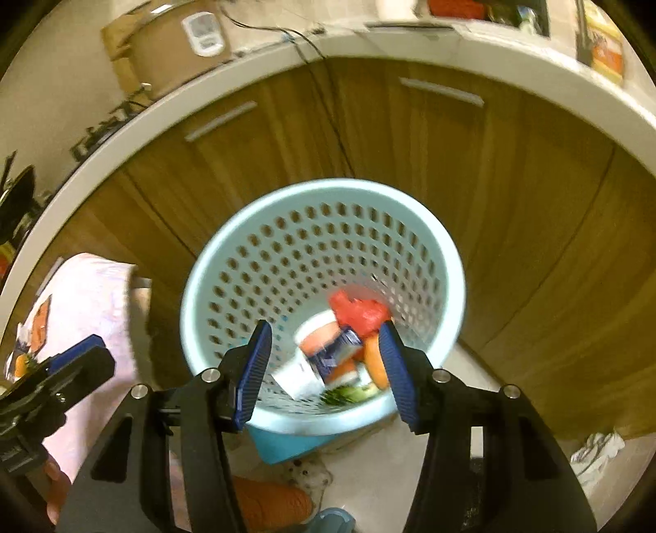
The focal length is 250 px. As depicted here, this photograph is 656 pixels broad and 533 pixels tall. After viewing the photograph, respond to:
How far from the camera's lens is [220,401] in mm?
63

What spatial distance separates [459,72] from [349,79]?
23.8cm

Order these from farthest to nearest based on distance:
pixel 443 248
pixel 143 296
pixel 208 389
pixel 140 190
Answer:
pixel 140 190 > pixel 143 296 > pixel 443 248 > pixel 208 389

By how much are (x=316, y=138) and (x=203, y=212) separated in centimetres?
29.7

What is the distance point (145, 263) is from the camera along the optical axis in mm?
448

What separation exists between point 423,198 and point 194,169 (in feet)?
1.480

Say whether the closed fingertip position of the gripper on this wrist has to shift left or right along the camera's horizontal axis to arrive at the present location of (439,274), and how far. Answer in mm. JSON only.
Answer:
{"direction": "right", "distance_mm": 100}

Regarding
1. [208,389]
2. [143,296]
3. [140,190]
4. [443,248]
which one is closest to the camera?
[208,389]

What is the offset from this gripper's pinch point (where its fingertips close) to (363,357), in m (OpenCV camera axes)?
(0.049, 0.089, 0.205)

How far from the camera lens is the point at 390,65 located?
29.6cm

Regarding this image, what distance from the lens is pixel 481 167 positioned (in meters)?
0.302

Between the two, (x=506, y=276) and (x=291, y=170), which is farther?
(x=291, y=170)

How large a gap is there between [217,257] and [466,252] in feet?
1.428

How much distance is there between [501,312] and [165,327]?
32.62 inches

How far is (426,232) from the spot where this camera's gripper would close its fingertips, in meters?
0.154

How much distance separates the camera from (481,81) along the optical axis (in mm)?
202

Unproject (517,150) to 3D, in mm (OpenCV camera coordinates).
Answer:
(242, -148, 228)

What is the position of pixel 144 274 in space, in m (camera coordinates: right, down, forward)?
(-0.413, 0.017, 0.459)

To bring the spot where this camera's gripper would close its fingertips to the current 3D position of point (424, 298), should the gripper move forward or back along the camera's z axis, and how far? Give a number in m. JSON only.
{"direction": "forward", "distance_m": 0.132}

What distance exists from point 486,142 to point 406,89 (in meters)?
0.155

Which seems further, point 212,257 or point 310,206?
point 310,206

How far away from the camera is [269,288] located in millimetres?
359

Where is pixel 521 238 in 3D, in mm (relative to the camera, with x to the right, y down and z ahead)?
(299, -44, 303)

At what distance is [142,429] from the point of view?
0.043m

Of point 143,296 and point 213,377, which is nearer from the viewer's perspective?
point 213,377

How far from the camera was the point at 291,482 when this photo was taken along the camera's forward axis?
542mm

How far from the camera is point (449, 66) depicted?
0.218 meters
